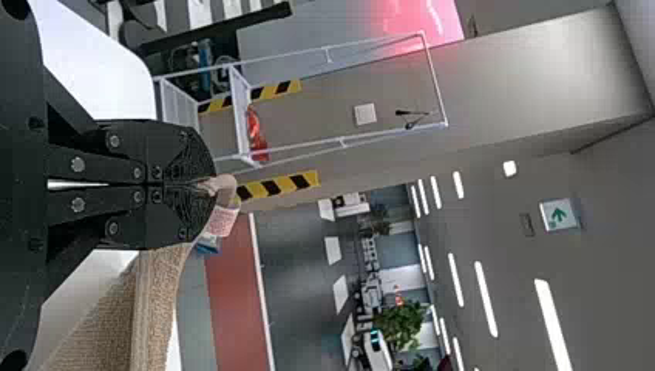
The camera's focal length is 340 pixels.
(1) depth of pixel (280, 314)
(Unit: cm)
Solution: 333.8 centimetres
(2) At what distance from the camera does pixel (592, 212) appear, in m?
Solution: 2.486 metres
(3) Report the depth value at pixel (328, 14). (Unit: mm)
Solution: 2229 millimetres
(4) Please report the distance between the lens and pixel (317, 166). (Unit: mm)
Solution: 2056 millimetres
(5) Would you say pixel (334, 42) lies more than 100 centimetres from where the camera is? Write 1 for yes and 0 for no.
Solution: 1
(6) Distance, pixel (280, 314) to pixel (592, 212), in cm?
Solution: 282.4 centimetres
